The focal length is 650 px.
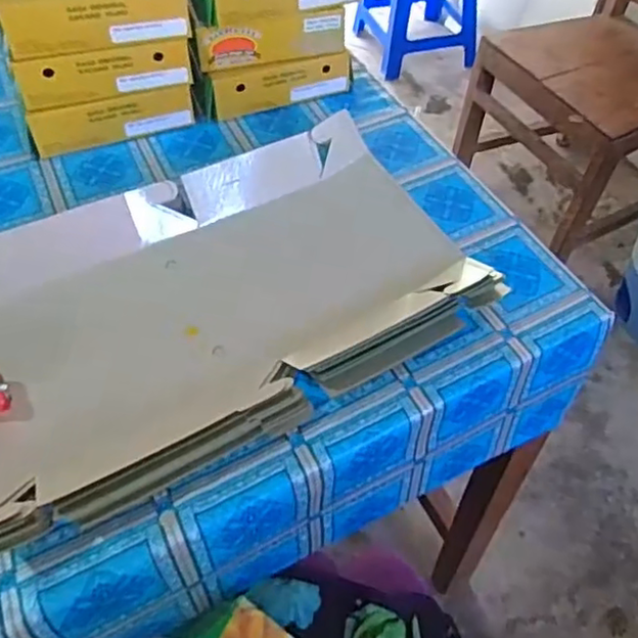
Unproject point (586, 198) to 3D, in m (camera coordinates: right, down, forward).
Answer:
(0.549, -0.251, 1.269)

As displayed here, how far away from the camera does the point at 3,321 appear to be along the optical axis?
1.696ft

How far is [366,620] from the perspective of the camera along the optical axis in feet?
1.907

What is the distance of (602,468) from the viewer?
119.9cm

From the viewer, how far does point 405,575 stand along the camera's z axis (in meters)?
0.703

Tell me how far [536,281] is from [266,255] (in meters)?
0.233

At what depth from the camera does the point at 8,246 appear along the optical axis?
1.704 feet

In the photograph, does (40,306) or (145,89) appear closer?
(40,306)

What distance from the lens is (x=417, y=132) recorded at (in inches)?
26.29

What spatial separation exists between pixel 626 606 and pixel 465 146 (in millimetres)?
1011

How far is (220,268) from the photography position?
548 mm

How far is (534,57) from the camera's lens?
131.1cm

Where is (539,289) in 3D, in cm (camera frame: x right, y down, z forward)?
(18.9, -2.8, 54.2)

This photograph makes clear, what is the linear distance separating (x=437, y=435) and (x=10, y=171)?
0.467 m

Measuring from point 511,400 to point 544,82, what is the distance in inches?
38.88

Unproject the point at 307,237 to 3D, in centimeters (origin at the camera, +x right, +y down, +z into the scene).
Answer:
(-0.9, -7.3, 55.1)

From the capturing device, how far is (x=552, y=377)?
1.786 feet

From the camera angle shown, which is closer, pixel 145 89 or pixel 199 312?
pixel 199 312

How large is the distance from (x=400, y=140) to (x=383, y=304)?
22.0 centimetres
